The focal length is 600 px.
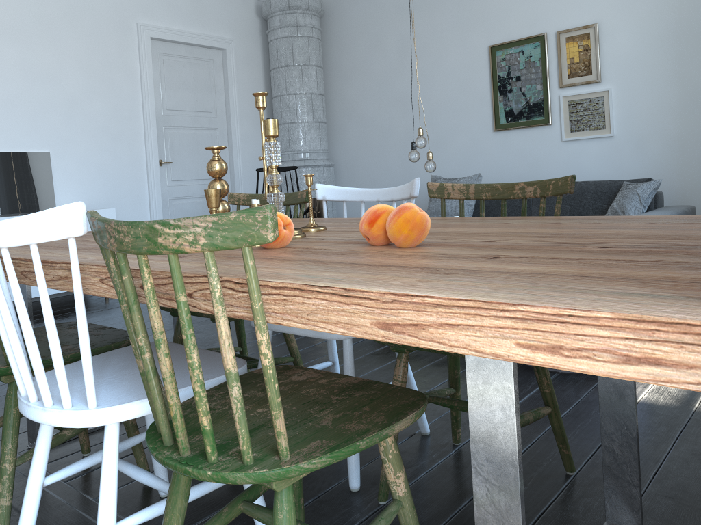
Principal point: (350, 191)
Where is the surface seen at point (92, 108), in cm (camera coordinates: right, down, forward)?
(-232, -74, 542)

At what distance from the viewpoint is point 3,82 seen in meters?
4.86

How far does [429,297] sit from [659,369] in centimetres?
24

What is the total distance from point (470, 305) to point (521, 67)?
17.2ft

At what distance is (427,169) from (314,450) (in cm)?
295

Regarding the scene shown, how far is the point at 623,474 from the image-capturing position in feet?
4.53

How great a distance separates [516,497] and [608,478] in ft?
2.13

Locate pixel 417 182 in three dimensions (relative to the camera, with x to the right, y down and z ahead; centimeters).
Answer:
(22, -3, 193)

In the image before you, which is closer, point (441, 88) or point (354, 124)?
point (441, 88)

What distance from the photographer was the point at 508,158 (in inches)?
223

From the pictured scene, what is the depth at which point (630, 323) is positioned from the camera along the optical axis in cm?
54

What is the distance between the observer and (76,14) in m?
5.34

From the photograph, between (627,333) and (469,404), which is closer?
(627,333)

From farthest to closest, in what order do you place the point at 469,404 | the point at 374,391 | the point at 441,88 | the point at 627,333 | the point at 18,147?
the point at 441,88 → the point at 18,147 → the point at 374,391 → the point at 469,404 → the point at 627,333

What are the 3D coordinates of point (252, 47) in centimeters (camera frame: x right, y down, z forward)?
(-112, -164, 690)

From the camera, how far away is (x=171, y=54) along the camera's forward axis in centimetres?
613

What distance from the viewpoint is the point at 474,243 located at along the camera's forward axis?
1.18m

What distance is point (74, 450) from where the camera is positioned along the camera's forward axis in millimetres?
2022

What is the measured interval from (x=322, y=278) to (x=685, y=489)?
132cm

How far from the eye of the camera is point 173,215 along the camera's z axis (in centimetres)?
609

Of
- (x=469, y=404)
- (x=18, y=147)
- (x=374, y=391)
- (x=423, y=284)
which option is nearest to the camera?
(x=423, y=284)

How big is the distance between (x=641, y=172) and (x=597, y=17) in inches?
53.4

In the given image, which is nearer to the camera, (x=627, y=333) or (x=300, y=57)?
(x=627, y=333)
